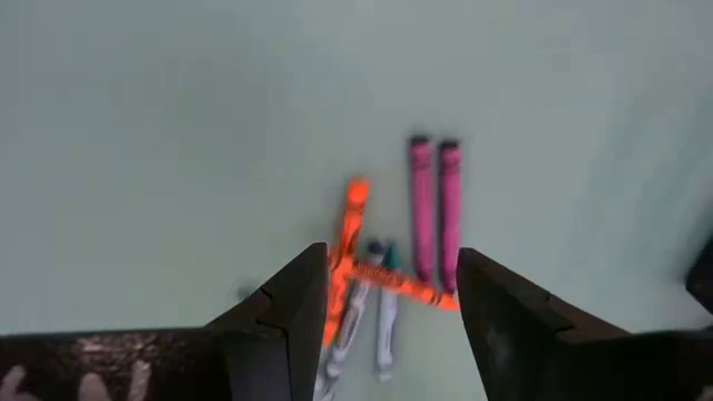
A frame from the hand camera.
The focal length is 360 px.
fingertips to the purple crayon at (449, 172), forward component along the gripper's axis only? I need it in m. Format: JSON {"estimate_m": 0.039}
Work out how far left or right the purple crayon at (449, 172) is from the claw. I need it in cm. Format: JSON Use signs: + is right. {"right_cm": 2.4}
